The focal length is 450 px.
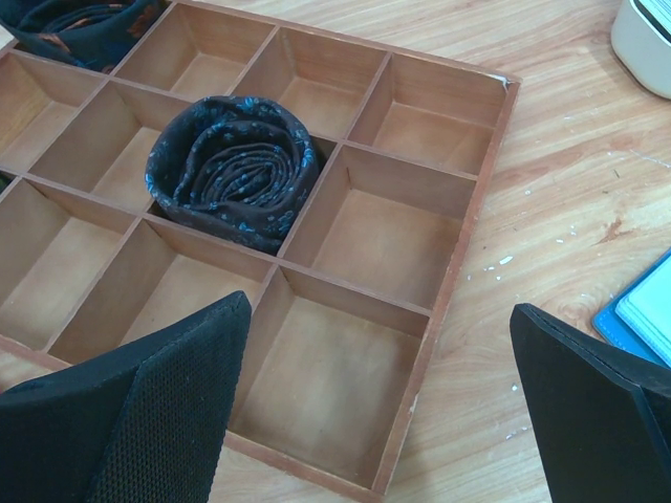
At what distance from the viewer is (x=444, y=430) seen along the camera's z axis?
0.238m

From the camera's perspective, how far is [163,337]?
110 millimetres

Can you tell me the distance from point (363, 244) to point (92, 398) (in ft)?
0.724

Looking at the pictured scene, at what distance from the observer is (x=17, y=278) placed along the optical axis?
298mm

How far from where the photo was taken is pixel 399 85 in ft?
1.054

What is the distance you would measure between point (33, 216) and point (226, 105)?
0.141 m

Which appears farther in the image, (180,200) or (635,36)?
(635,36)

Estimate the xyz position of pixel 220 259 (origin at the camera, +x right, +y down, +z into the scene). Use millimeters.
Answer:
(-65, 5, 269)

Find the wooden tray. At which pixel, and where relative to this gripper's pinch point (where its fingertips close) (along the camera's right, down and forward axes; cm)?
(454, 262), offset (4.6, -1.4, 7.7)

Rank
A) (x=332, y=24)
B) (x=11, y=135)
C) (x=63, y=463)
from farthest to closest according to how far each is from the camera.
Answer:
(x=332, y=24) → (x=11, y=135) → (x=63, y=463)

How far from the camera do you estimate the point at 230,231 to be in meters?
0.233

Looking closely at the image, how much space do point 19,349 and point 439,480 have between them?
215 mm

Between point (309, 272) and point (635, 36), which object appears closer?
point (309, 272)

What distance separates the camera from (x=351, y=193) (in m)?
0.304

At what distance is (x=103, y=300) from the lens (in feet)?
0.823

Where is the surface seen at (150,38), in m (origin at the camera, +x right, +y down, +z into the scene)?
(-0.129, -0.150, 0.333)

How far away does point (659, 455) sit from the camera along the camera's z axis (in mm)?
65

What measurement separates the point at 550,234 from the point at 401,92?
0.479 feet

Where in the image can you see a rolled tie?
(234, 168)
